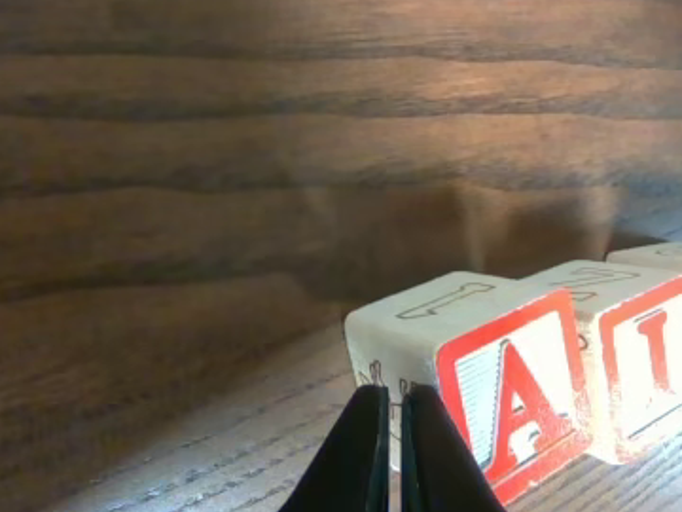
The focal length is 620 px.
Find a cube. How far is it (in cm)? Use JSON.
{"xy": [472, 334], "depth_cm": 9.2}
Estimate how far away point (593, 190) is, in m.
0.15
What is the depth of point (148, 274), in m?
0.10
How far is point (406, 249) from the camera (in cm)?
12.4
